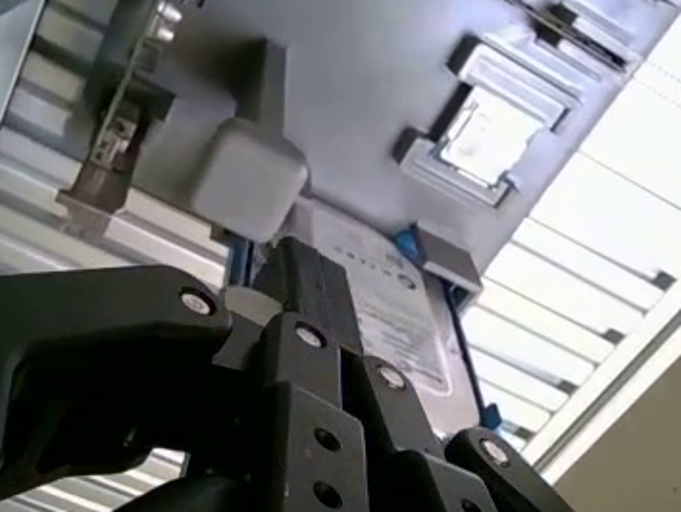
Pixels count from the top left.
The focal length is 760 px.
Operator: Does the camera see the spot at pixel (487, 270) at a greater distance than the spot at pixel (383, 266)?
Robot: yes
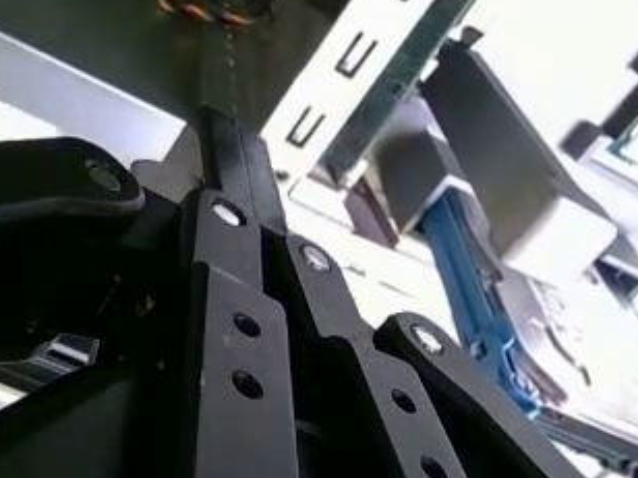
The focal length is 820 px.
Operator: Does the camera see the spot at pixel (224, 458) at a greater distance than the spot at pixel (104, 286)?
Robot: no
